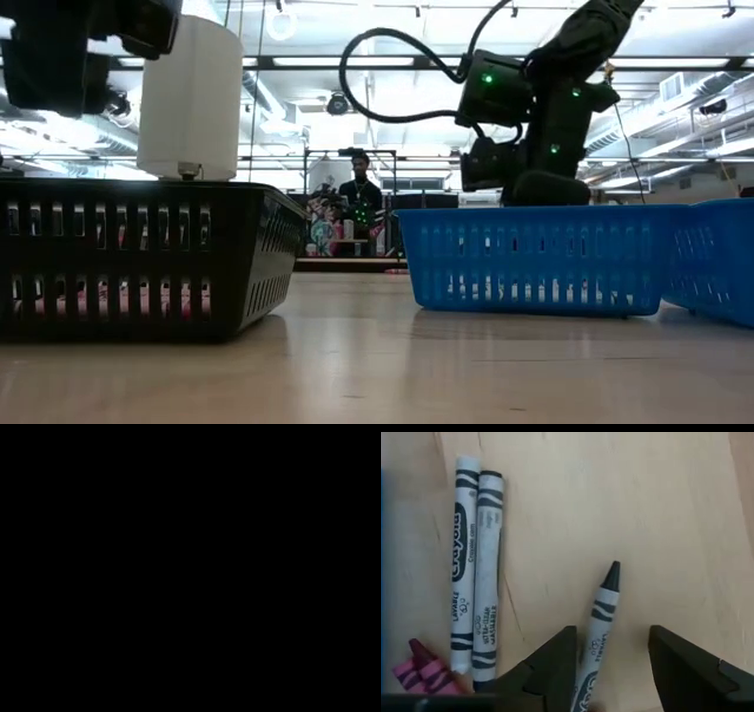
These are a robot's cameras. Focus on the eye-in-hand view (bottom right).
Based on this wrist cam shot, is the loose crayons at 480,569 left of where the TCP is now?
Yes.
